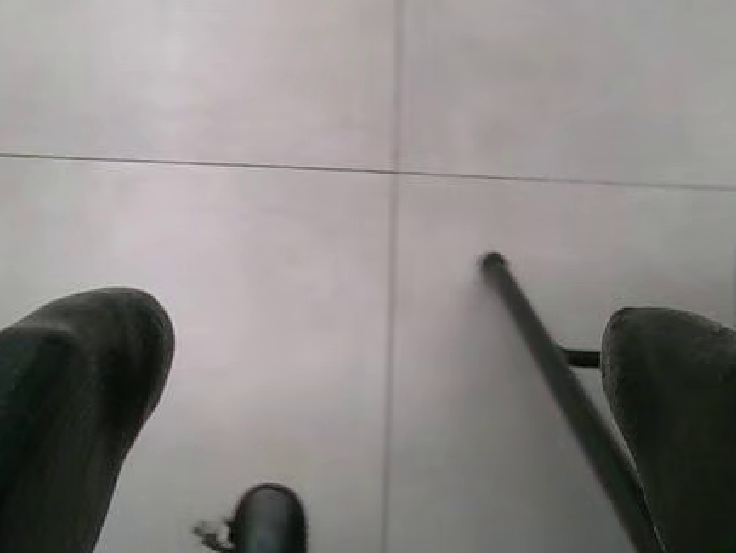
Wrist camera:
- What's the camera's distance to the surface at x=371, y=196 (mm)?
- About 687 millimeters from the camera.
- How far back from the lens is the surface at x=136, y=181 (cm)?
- Its depth is about 67.0 centimeters.
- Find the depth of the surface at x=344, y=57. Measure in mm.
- 720 millimeters.
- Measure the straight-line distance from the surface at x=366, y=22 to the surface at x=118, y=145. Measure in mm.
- Roughly 289 millimeters in a straight line.
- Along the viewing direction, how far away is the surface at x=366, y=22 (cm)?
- Looks like 73.2 centimeters.
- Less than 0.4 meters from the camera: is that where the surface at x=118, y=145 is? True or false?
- False.
